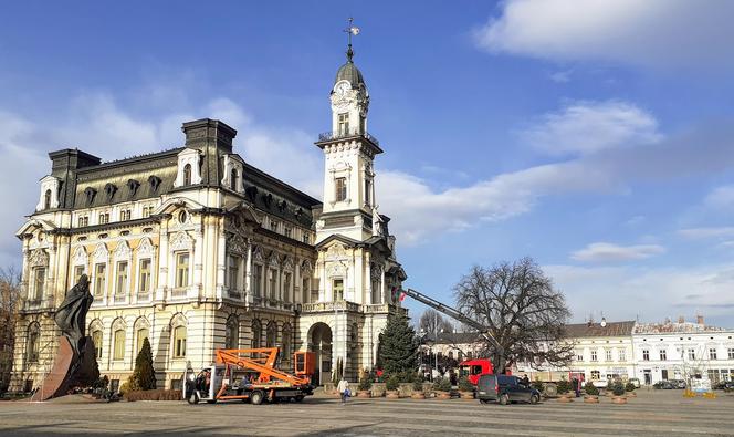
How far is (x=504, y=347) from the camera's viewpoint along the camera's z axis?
6731 centimetres

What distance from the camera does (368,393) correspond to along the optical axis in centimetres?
4744

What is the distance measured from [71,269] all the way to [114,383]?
11263 mm

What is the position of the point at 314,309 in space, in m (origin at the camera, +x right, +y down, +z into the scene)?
(-4.60, 7.95, 60.12)

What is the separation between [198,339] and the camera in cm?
4841

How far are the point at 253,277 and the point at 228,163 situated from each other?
9389 millimetres

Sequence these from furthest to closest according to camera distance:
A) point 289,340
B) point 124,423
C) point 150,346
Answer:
point 289,340 > point 150,346 > point 124,423

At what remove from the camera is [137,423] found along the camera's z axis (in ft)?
81.6

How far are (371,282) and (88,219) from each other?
25011mm

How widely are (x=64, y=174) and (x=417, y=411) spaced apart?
41.6 m

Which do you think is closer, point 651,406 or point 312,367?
point 651,406

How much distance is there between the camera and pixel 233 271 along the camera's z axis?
172ft

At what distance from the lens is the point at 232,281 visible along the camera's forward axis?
52.2 metres

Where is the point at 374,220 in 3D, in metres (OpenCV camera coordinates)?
(0.68, 0.21, 65.25)

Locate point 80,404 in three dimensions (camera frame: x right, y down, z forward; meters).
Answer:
(-16.20, 10.49, 38.72)

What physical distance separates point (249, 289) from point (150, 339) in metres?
8.03

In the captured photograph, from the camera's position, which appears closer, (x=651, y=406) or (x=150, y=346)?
(x=651, y=406)

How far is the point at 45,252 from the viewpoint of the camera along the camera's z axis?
187 feet

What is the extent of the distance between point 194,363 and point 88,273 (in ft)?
45.5

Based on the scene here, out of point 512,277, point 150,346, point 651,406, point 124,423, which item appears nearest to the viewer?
point 124,423

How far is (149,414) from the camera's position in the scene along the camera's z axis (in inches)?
1166

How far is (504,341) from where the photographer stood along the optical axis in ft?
223

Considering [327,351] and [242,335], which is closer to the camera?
[242,335]
